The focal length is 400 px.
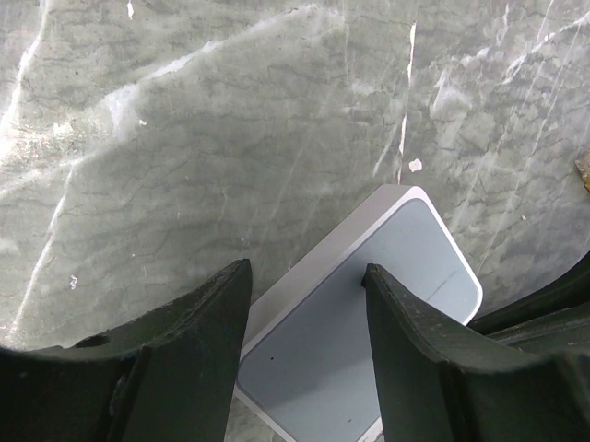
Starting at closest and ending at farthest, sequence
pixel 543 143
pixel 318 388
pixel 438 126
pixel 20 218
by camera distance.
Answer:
pixel 20 218 < pixel 318 388 < pixel 438 126 < pixel 543 143

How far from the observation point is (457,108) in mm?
183

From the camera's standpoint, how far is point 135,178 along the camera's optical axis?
0.454 ft

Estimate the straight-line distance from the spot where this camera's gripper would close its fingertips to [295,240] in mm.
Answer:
17

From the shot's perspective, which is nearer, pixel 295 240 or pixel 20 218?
pixel 20 218

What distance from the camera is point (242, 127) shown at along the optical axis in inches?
5.87

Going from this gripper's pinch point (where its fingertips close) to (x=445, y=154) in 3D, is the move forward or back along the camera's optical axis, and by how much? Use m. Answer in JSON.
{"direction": "forward", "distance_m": 0.034}

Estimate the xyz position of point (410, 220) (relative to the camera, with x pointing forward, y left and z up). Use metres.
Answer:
(0.153, -0.045, 0.000)

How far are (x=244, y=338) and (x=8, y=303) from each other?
0.245 ft

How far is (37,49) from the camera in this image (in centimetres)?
12.4

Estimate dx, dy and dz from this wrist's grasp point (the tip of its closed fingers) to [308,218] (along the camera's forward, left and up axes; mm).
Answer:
(14, -1, 19)

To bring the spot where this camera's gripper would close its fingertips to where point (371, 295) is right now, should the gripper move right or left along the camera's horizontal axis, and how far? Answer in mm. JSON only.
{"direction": "right", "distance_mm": 21}

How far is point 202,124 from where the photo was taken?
144 millimetres

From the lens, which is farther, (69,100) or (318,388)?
(318,388)

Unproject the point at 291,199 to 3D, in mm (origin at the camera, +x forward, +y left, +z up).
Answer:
(159, 1, 9)

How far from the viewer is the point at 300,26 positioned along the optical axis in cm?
15.1

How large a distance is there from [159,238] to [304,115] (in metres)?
0.07

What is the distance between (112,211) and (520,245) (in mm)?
199

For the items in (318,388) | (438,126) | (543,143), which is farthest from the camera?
(543,143)

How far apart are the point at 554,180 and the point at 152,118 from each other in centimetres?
20.9

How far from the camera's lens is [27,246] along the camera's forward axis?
0.427 feet

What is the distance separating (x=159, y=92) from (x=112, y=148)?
2.5 cm

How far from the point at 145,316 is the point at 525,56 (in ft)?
0.69

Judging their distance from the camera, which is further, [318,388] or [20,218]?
[318,388]

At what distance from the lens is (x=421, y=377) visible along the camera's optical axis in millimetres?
64

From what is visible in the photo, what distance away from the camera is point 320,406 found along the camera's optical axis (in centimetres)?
15.3

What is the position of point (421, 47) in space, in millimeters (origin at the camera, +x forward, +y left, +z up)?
(171, -56, 77)
